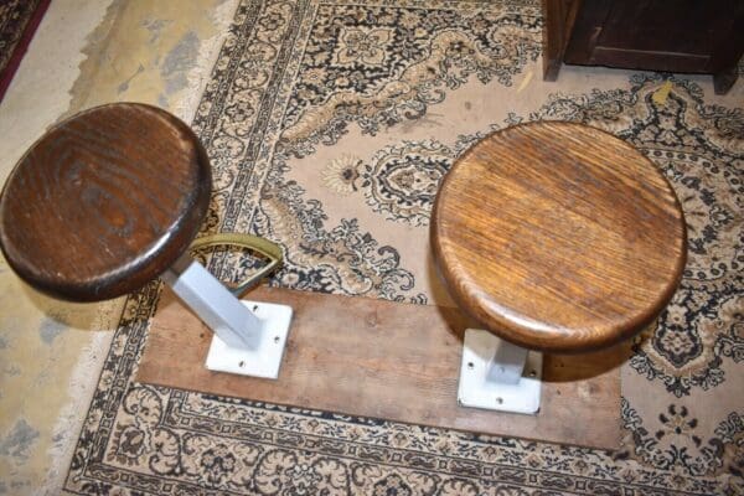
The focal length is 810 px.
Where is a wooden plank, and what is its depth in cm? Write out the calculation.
Location: (387, 370)
Edge pixels: (149, 336), (618, 403)
Size in pixels = √((618 - 149)² + (403 - 336)²) = 474 px
Real size ≈ 88.2 cm
Distance from the camera = focal length · real size / size in pixels = 810 · 88.2 / 474 = 150.7 cm
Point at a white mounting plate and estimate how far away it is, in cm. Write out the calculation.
Location: (264, 349)
Edge pixels: (217, 371), (290, 313)
Size in pixels = √((290 - 217)² + (371 - 313)²) = 93 px
Real size ≈ 17.6 cm
Distance from the camera = focal length · real size / size in pixels = 810 · 17.6 / 93 = 153.3 cm
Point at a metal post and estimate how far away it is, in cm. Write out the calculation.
Location: (232, 323)
Edge pixels: (172, 265), (279, 366)
Size in pixels = √((279 - 172)² + (366 - 265)²) = 147 px
Real size ≈ 26.8 cm
Distance from the camera = focal length · real size / size in pixels = 810 · 26.8 / 147 = 147.7 cm
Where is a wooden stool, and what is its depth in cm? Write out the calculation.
Location: (553, 251)
Edge pixels: (471, 404), (613, 137)
Size in pixels = √((613 - 471)² + (404 - 137)²) = 302 px
Real size ≈ 40.5 cm
Distance from the camera = focal length · real size / size in pixels = 810 · 40.5 / 302 = 108.6 cm
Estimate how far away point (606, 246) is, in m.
1.07
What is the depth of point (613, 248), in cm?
107.1
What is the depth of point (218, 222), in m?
1.74
